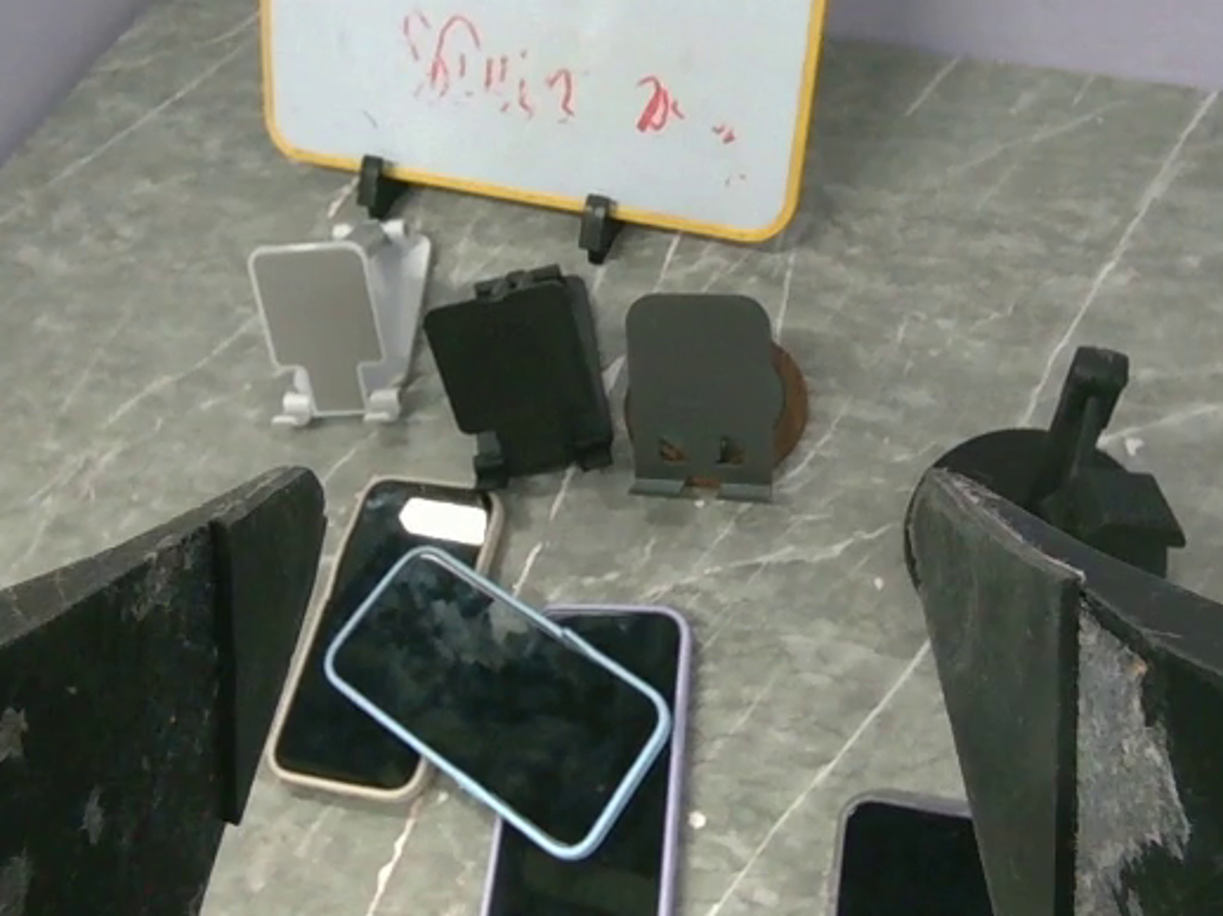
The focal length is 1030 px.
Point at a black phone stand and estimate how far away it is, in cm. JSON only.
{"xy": [707, 393], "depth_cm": 48.4}
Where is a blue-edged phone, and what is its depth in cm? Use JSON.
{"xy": [527, 716], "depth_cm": 44.3}
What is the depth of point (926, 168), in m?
0.602
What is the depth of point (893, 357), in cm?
53.5
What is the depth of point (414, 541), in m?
0.502
